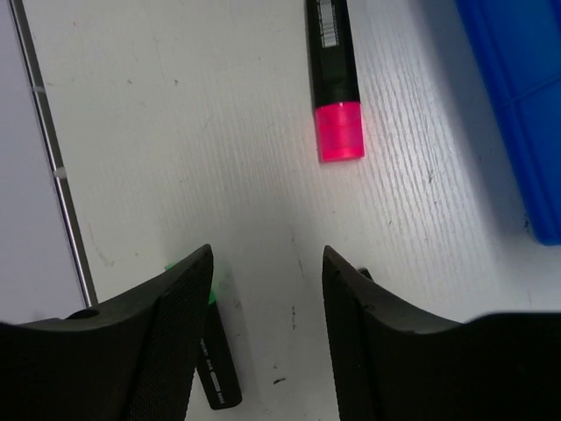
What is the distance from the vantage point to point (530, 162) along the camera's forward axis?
18.3cm

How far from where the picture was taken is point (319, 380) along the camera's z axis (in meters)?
0.230

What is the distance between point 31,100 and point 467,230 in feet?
1.026

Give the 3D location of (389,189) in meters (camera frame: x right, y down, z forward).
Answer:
(0.068, -0.016, 0.214)

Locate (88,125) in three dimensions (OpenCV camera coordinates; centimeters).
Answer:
(-13.9, -6.5, 24.6)

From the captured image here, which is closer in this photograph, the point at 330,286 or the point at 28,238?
the point at 330,286

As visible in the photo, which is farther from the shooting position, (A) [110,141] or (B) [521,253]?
(A) [110,141]

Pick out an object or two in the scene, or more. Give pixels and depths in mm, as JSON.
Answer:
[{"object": "pink highlighter", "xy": [335, 79], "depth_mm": 201}, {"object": "table", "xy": [175, 132], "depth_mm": 235}]

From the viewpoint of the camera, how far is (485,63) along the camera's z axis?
0.194 m

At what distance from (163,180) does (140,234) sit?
0.043 metres

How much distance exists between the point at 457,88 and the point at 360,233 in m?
0.104

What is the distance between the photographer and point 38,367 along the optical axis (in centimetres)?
4.7

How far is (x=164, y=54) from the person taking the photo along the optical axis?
23.2 cm

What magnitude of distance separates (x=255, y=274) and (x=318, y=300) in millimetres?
45

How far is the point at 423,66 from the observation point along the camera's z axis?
8.10 inches

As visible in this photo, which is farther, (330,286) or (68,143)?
(68,143)

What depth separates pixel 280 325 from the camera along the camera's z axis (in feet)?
0.761

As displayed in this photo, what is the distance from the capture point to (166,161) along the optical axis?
0.238 meters
